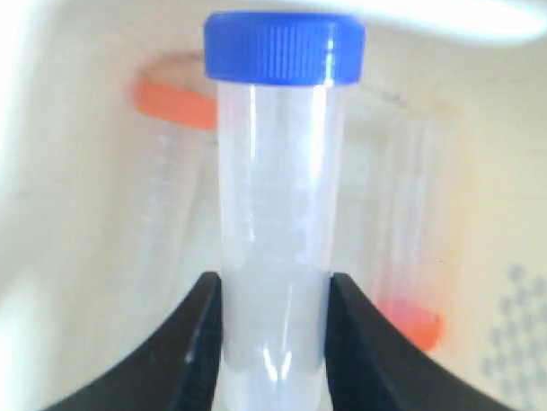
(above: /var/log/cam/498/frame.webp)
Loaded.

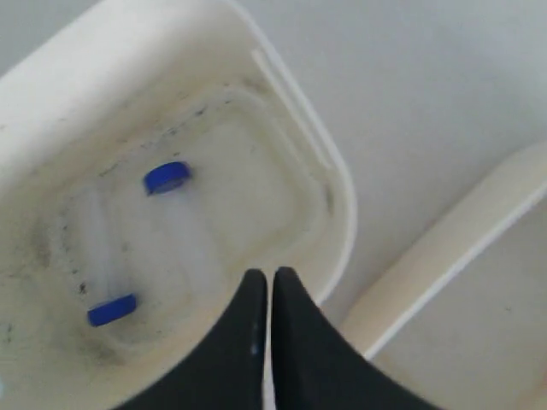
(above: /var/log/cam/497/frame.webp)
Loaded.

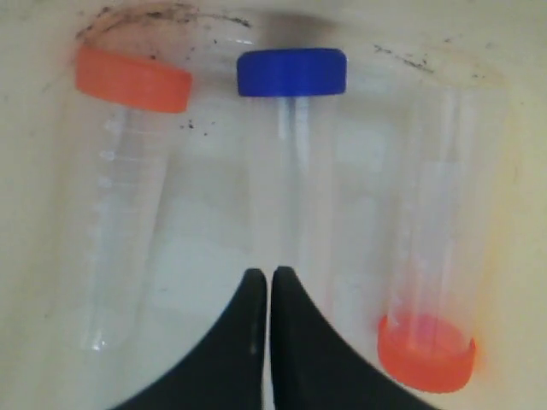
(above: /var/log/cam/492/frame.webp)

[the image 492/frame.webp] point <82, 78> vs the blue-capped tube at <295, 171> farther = the blue-capped tube at <295, 171>
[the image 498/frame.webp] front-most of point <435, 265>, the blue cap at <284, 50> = the blue cap at <284, 50>
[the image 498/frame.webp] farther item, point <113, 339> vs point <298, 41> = point <113, 339>
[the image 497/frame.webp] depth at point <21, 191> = 32.1 cm
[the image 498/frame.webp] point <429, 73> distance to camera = 21.3 cm
